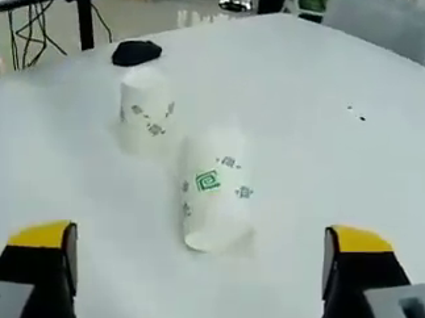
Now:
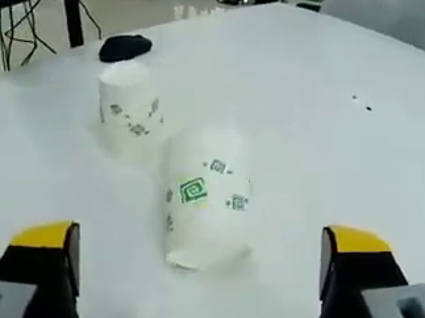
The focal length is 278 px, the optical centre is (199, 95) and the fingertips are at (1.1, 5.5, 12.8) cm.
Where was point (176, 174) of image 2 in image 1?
[193, 167]
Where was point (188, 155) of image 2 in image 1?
[203, 151]
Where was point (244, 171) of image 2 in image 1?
[249, 166]
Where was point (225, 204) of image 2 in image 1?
[234, 193]
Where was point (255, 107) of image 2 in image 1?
[258, 112]
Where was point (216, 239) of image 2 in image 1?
[227, 222]
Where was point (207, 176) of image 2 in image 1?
[219, 169]
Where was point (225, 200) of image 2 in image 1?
[235, 190]
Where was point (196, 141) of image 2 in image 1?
[206, 140]
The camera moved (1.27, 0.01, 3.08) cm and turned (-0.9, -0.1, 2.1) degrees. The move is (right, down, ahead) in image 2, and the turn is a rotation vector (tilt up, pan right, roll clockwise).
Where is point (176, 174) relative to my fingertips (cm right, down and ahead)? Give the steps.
Match in image 1: (193, 167)
Lens distortion: small
With the camera's turn undone = (193, 167) rotated by (0.9, 0.1, -2.1) degrees = (196, 163)
Parallax in x = 196 - 176 = 20 px
Pixels from centre = 196 - 199 = -3 px
Depth = (focal length · move right - pixels from centre · move ahead) / parallax = (278 · 1.27 - (-3) · 3.08) / 20 = (353.06 - (-9.24)) / 20 = 362.3 / 20 = 18.1 cm
Right of the camera ≈ -1.5 cm
Down from the camera ≈ 5.3 cm
Offset = (right, down, depth) - fingertips = (-1.5, 5.3, 18.1) - (1.1, 5.5, 12.8) = (-2.6, -0.2, 5.3) cm
Would closing now pinch that exact spot? no
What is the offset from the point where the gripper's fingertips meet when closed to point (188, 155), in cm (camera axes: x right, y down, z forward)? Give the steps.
Match in image 1: (203, 151)
Lens distortion: small
With the camera's turn undone = (203, 151) rotated by (0.9, 0.1, -2.1) degrees = (205, 146)
Parallax in x = 205 - 188 = 17 px
Pixels from centre = 205 - 199 = 6 px
Depth = (focal length · move right - pixels from centre · move ahead) / parallax = (278 · 1.27 - 6 · 3.08) / 17 = (353.06 - 18.48) / 17 = 334.58 / 17 = 19.7 cm
Right of the camera = (x - centre x) · depth / focal length = (188 - 199) · 19.7 / 278 = -0.8 cm
Down from the camera = (y - centre y) · depth / focal length = (155 - 95) · 19.7 / 278 = 4.3 cm
Offset = (right, down, depth) - fingertips = (-0.8, 4.3, 19.7) - (1.1, 5.5, 12.8) = (-1.9, -1.2, 6.9) cm
Would closing now pinch that exact spot? no
